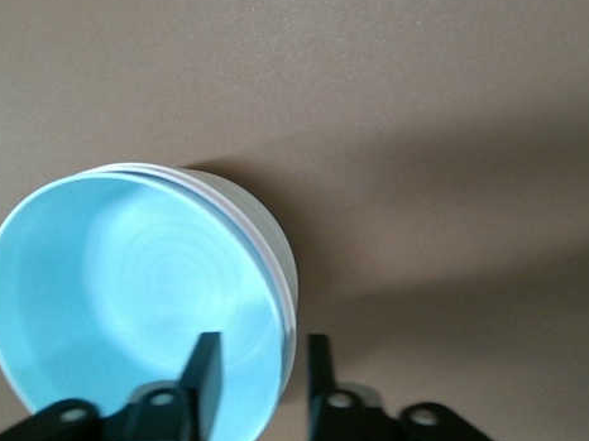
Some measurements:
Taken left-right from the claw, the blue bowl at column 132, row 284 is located 6.4 centimeters left.
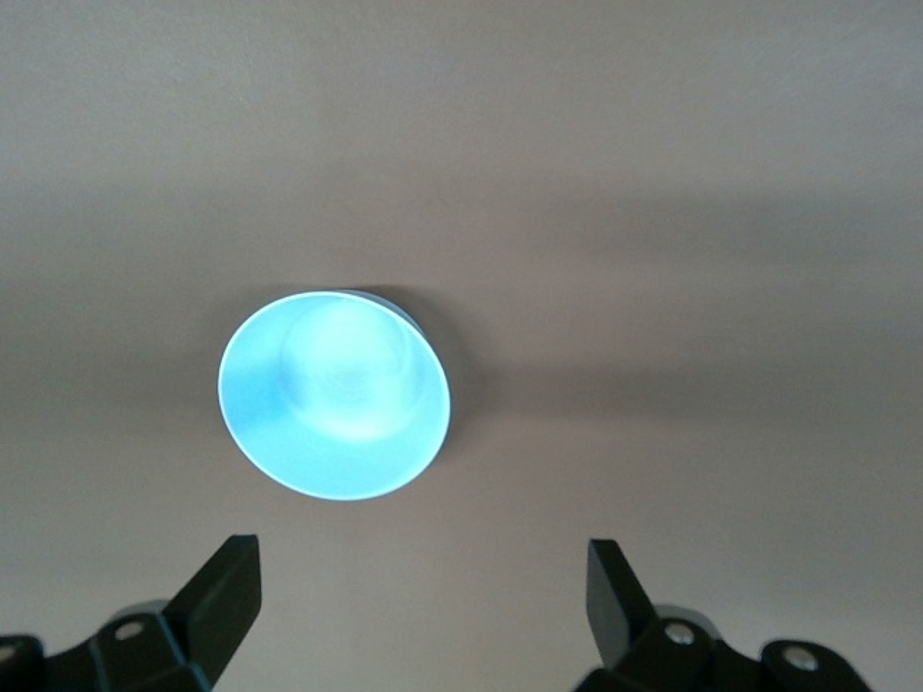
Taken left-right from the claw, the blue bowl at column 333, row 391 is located 6.5 centimeters left.
